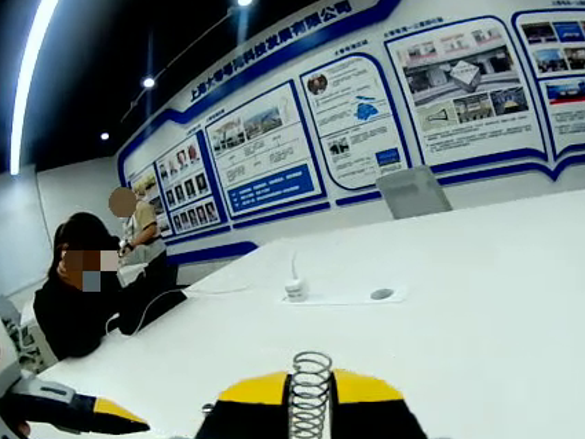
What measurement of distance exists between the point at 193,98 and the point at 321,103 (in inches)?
63.49

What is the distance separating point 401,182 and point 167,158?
3053mm

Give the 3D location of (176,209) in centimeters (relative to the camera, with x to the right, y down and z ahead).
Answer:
(-152.8, -14.0, 361.6)

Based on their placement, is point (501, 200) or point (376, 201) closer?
point (501, 200)

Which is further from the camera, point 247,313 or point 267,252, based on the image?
point 267,252

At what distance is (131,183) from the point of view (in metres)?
4.161

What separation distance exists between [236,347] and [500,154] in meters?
2.050

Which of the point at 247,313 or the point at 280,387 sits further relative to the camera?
the point at 247,313

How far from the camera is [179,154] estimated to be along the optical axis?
10.849 ft

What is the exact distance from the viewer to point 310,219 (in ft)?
8.540

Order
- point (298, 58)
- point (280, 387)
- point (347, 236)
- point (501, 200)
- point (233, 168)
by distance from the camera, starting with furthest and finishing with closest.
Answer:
point (233, 168)
point (298, 58)
point (501, 200)
point (347, 236)
point (280, 387)

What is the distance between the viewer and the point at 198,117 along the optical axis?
9.793ft

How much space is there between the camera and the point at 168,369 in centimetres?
40.7

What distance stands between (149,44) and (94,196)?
2.737 m

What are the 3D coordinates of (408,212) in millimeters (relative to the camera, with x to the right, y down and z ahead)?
(561, -38, 1333)

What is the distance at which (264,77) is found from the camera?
7.972 feet

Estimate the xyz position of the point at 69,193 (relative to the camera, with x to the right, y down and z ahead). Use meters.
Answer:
(-3.608, -0.477, 3.644)

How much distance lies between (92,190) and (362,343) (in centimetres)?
504.1

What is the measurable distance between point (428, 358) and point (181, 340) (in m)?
0.456

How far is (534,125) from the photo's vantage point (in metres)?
1.401

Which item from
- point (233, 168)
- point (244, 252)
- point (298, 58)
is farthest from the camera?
point (244, 252)

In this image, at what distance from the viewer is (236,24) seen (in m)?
2.316

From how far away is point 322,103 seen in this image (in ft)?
7.291
